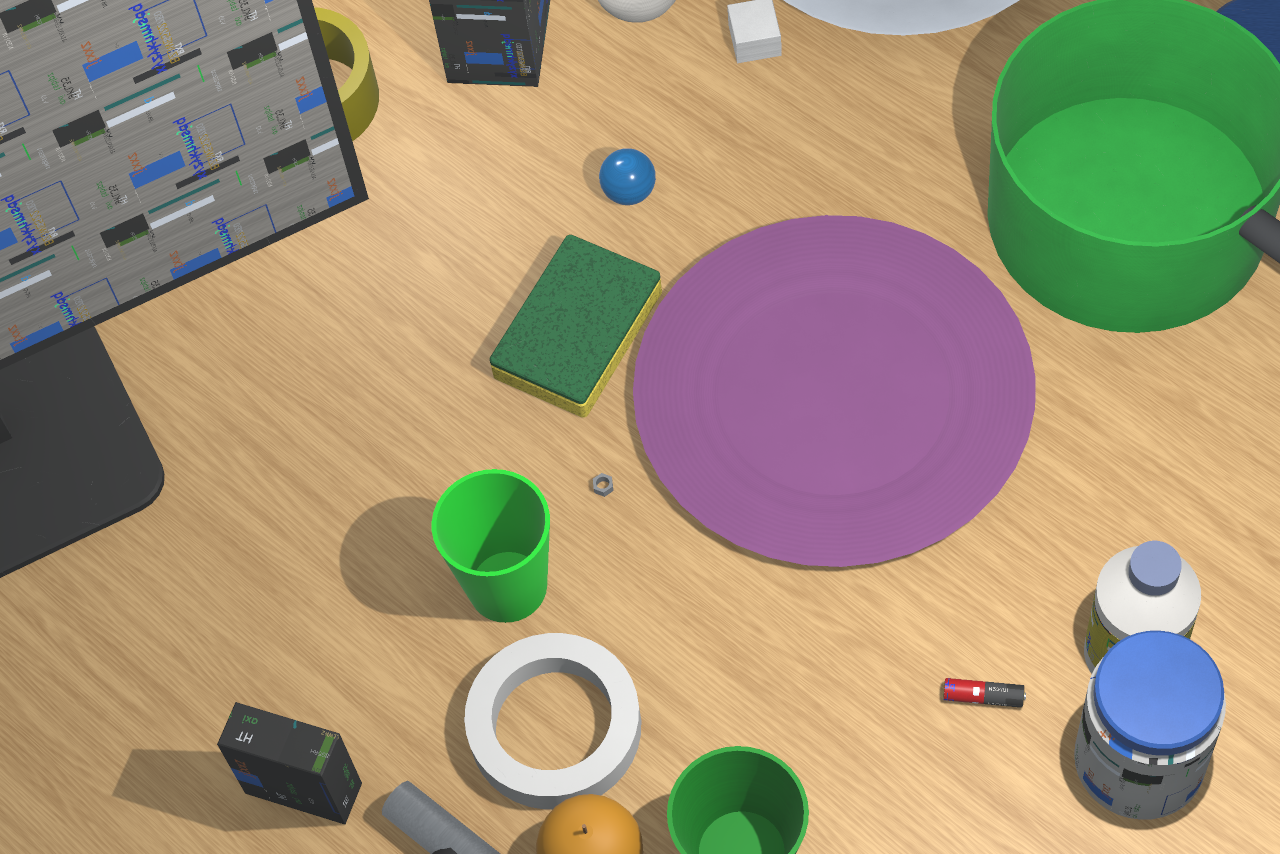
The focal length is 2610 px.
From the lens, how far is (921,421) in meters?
1.747

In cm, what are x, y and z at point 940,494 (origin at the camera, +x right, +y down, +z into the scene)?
(19.7, 4.4, 171.3)

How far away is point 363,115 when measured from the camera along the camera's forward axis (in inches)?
74.04

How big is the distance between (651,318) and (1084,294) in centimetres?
29.5

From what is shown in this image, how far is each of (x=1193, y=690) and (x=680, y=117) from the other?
0.597 metres

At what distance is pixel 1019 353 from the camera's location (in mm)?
1756

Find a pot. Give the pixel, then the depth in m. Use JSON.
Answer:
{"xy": [1136, 163], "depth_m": 1.832}

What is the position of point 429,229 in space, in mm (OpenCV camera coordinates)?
(-149, -140, 1850)

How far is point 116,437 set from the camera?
5.825ft

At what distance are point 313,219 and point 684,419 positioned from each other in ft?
0.919

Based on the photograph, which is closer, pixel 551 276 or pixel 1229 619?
pixel 1229 619

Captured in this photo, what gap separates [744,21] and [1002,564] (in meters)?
0.455

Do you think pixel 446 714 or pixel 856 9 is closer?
pixel 446 714

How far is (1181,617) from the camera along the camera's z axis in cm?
156.6

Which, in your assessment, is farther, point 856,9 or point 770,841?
point 856,9

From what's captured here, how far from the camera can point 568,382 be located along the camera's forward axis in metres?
1.754

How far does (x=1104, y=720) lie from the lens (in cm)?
152.3

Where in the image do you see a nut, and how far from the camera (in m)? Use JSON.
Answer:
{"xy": [600, 479], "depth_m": 1.743}

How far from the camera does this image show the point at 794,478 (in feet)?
5.687
